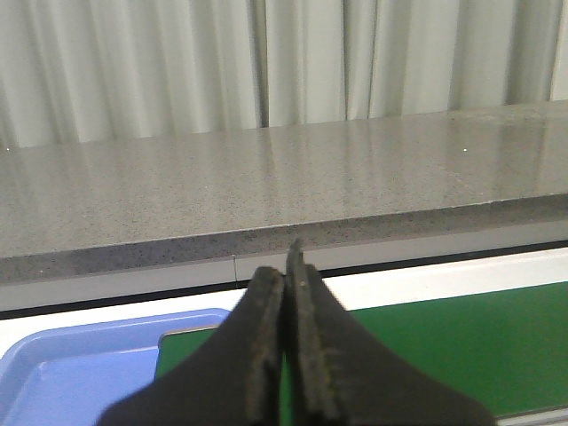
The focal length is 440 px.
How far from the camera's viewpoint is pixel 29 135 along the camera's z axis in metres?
1.055

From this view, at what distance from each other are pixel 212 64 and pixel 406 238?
0.709 metres

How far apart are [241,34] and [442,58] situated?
53.9cm

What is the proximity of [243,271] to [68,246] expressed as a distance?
0.228 meters

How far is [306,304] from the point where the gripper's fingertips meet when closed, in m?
0.030

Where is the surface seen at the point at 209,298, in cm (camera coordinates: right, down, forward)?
(-10.3, 14.2, 60.1)

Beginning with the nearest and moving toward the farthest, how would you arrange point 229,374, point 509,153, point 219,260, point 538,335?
point 229,374
point 538,335
point 219,260
point 509,153

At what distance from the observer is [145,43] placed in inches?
41.28

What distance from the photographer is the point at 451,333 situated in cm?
41.8

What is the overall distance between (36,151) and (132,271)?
0.608 metres

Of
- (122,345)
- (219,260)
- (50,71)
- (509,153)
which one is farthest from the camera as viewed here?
(50,71)

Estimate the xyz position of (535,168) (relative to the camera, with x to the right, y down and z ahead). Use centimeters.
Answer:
(43.0, -4.6, 75.7)

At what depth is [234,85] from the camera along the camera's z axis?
3.666ft

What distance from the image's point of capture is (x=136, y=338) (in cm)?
51.0

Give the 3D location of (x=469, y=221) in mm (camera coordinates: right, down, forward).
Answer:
(263, 37, 628)

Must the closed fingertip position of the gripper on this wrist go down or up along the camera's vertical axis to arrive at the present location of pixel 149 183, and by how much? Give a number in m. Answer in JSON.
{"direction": "up", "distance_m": 0.054}

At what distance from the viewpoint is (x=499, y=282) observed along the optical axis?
2.003ft

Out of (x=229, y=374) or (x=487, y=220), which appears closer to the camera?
(x=229, y=374)

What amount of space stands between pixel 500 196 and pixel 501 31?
29.69 inches

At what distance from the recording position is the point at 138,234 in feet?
1.930

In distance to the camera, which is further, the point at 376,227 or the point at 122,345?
the point at 376,227

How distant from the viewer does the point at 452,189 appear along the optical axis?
2.220ft

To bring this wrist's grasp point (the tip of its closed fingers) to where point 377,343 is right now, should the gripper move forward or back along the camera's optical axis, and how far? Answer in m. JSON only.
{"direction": "back", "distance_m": 0.041}

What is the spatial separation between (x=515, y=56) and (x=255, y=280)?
1365mm

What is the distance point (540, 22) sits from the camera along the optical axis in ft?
3.946

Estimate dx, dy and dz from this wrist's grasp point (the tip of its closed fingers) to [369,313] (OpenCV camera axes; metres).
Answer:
(0.088, 0.089, 0.335)

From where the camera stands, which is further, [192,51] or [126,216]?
[192,51]
